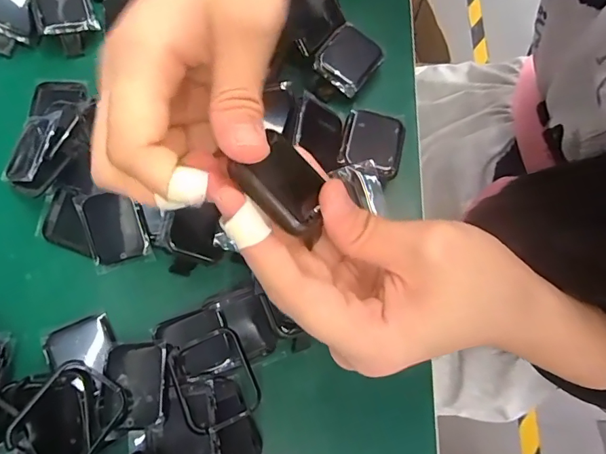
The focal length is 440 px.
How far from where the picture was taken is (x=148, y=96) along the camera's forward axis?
0.145m

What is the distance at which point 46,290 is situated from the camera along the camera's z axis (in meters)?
0.231

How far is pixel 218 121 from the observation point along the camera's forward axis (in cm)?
15.4

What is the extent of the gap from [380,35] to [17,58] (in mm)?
251

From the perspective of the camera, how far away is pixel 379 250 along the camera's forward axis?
17.3 cm

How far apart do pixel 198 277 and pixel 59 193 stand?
0.310 ft

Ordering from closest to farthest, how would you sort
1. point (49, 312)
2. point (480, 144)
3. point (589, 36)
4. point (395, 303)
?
point (395, 303) → point (49, 312) → point (589, 36) → point (480, 144)

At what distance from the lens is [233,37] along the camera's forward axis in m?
0.155

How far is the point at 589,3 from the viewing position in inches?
9.68

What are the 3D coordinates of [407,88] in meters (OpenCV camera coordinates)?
(0.069, -0.093, 0.298)

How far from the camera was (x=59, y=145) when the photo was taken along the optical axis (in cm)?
24.6

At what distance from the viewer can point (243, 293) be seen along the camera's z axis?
0.241 m

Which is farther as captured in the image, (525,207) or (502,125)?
(502,125)

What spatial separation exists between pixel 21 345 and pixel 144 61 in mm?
165

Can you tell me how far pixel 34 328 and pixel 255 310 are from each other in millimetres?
115

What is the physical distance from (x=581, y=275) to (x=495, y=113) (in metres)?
0.228

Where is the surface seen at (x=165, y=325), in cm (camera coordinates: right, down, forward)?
(-7.3, 5.2, 23.0)

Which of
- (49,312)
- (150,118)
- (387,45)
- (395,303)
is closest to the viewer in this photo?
(150,118)

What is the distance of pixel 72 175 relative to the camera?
0.810ft

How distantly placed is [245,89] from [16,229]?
0.582 feet

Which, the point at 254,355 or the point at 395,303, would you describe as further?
the point at 254,355

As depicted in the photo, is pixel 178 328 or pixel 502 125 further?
pixel 502 125

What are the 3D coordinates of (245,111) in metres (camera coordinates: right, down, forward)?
(-0.021, -0.042, 0.158)
